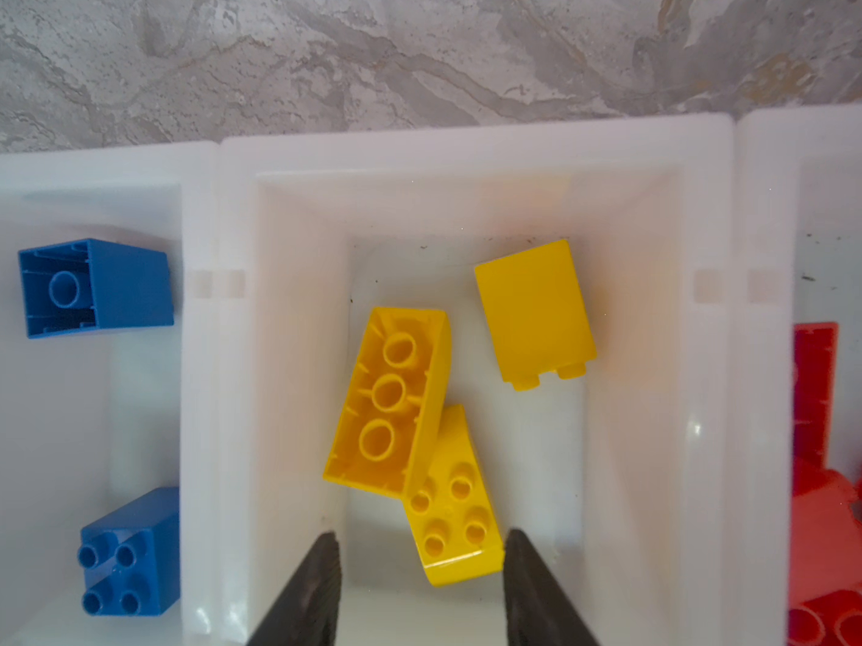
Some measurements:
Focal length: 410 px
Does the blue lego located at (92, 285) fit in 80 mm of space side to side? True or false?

True

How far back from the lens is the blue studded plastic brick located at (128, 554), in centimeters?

The camera is 15.4 cm from the blue studded plastic brick located at (128, 554).

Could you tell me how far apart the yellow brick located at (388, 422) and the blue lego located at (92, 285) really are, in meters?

Best guess: 0.121 m.

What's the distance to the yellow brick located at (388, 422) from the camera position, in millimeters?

127 mm from the camera.

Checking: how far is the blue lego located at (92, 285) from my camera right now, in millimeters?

That's 151 mm.

